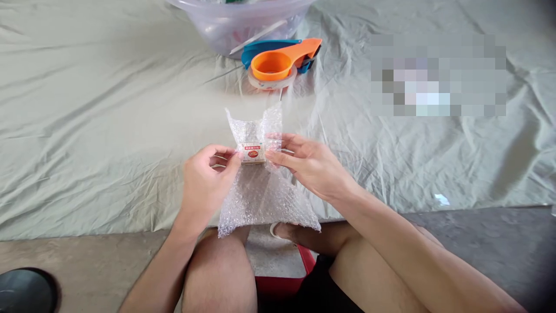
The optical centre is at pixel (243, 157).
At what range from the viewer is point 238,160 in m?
0.202

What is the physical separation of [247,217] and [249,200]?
0.035 meters

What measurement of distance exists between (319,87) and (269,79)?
12.2cm

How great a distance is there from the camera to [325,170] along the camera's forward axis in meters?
0.159

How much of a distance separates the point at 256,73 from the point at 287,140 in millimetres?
194

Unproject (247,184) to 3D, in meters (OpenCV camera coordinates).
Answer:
(0.008, 0.068, 0.257)

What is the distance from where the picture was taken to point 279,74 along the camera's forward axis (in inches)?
10.48

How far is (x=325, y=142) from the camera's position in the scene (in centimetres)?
27.6

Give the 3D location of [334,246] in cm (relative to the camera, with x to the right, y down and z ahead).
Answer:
(21.4, 27.5, 32.0)

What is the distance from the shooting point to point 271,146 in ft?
0.697

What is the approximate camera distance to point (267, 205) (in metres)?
0.237

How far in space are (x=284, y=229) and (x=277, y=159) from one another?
561mm

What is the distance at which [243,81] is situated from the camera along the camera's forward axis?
321 mm

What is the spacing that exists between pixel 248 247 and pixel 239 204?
65.1 cm

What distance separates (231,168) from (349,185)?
141mm

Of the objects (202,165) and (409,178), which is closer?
(202,165)

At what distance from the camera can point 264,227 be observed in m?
0.687

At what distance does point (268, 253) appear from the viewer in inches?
26.30

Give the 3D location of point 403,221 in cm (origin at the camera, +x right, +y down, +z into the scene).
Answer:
(17.4, 9.3, 14.9)
